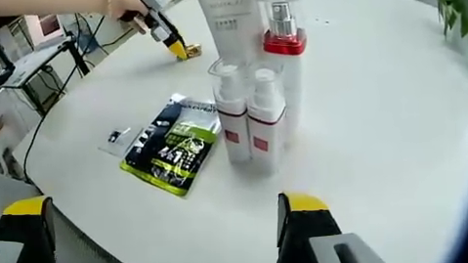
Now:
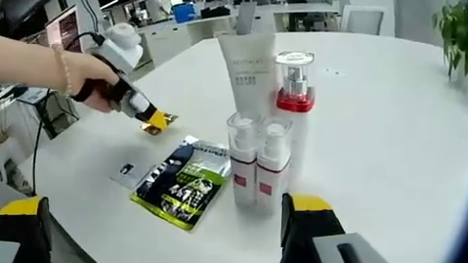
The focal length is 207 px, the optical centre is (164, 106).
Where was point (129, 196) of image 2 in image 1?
[119, 164]
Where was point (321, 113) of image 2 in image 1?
[314, 62]
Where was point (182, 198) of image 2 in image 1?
[173, 161]
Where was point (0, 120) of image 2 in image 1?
out of view
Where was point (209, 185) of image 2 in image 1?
[200, 144]
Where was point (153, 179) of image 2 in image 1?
[142, 144]
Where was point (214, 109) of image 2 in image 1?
[200, 64]
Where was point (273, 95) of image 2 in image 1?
[258, 38]
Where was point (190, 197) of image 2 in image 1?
[181, 158]
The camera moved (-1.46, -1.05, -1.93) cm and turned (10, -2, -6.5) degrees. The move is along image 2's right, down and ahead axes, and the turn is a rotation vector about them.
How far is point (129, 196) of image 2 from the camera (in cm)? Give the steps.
Match in image 1: (119, 164)
Lens distortion: too large to triangulate
Estimated depth ~ 29.6 cm
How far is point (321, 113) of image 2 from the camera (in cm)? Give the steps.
Match in image 1: (314, 62)
Lens distortion: too large to triangulate
Estimated depth ~ 31.2 cm
